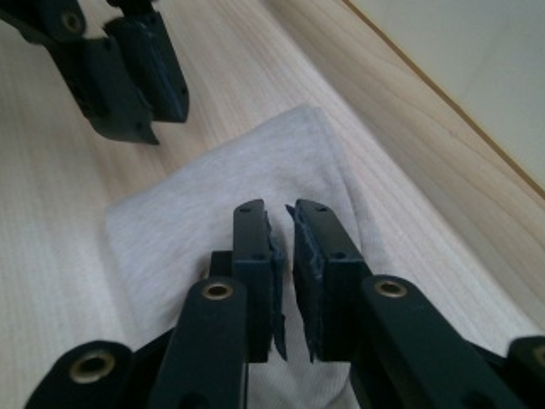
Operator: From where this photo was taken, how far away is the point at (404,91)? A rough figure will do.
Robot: It's 7 in away.
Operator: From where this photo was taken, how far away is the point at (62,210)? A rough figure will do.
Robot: It's 6 in away.
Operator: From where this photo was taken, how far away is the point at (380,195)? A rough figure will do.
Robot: It's 6 in away.
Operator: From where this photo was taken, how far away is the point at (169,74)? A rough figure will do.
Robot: It's 5 in away.
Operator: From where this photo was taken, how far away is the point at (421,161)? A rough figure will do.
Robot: It's 7 in away.
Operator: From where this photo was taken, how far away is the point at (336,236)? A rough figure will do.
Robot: It's 3 in away.
